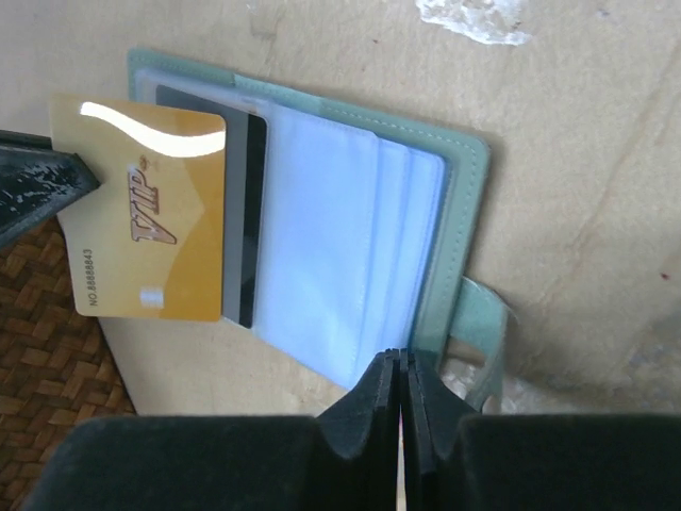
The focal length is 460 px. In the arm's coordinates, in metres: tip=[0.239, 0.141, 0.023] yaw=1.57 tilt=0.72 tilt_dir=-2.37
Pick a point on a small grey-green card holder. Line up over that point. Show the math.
Small grey-green card holder: pixel (460, 311)
Where the gripper would land: (428, 352)
Offset right in the image ~ 0.013 m
Offset up in the image ~ 0.018 m
Image right, in the arm's axes = (cos(yaw), sin(yaw)) = (cos(1.57), sin(1.57)) = (0.001, 1.000)
Image up, in the arm's axes = (-sin(yaw), cos(yaw)) = (-1.000, 0.001)
Move = offset right * image right + offset up * image up = 0.013 * (0.001, 1.000) + 0.018 * (-1.000, 0.001) = (-0.018, 0.013) m
New position = tip + move = (0.239, 0.141) + (-0.018, 0.013) = (0.221, 0.154) m
Length of the move = sqrt((-0.018)**2 + 0.013**2) = 0.022 m
Lined up to begin with (within 0.02 m)? 0.022 >= 0.02, so no
